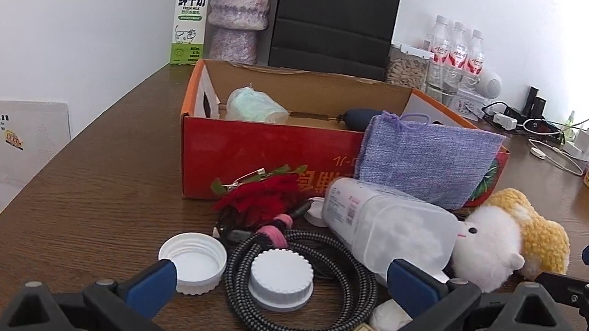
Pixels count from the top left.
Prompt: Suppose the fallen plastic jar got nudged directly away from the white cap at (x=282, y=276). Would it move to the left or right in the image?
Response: right

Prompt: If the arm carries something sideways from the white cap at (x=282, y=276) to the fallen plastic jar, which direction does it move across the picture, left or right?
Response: right

